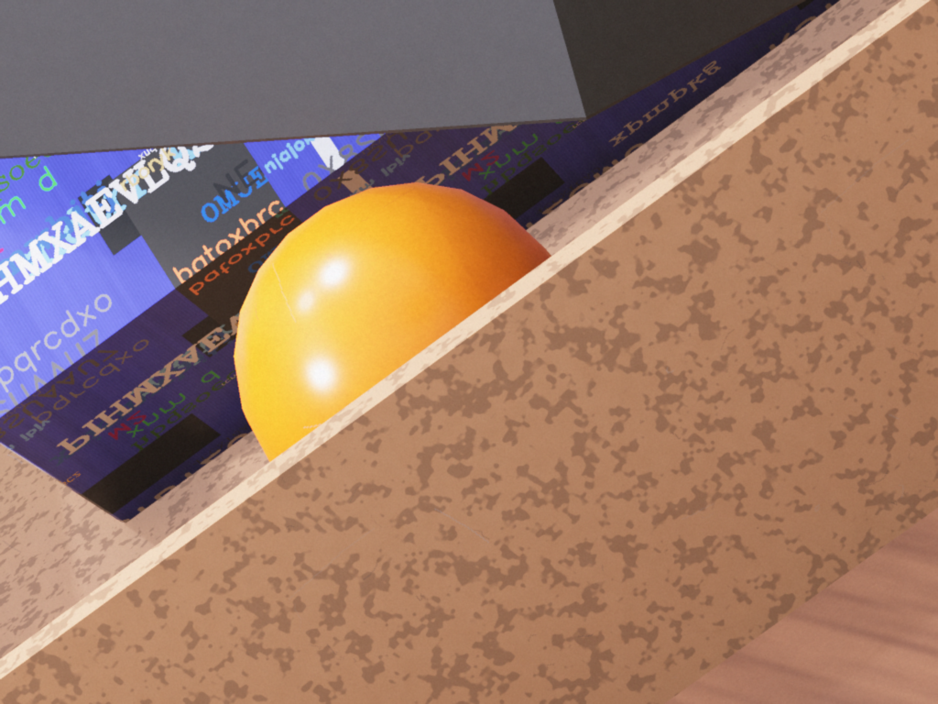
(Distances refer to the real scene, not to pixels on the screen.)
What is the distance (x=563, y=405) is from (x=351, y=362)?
73mm

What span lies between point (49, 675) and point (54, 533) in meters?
0.24

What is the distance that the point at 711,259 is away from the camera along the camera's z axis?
70.9 centimetres

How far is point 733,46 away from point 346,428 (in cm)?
22.5

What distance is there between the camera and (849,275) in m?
0.71

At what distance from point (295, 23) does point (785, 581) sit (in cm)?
13.9

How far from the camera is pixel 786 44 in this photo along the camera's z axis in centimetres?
91.6

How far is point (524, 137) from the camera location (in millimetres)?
891

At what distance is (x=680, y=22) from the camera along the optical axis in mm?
761

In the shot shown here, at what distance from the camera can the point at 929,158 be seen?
708mm

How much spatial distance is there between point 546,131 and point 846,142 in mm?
195

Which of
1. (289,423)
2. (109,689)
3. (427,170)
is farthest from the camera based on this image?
(427,170)

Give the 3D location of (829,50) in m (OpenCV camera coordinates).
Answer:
(0.074, -0.062, 0.900)

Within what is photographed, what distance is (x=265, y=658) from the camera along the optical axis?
2.368ft

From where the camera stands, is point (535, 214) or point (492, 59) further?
point (535, 214)

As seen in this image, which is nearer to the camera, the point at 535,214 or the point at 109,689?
the point at 109,689

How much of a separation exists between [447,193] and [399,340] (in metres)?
0.04

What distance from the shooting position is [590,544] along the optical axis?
723 mm

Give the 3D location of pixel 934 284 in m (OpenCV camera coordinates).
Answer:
(0.077, -0.011, 0.716)

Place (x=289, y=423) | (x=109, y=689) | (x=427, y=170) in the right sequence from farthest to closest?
(x=427, y=170) → (x=289, y=423) → (x=109, y=689)

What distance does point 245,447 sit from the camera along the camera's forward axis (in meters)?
0.93

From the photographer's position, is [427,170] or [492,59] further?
[427,170]

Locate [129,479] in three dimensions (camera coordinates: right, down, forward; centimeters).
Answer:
(-7.2, 2.7, 91.9)
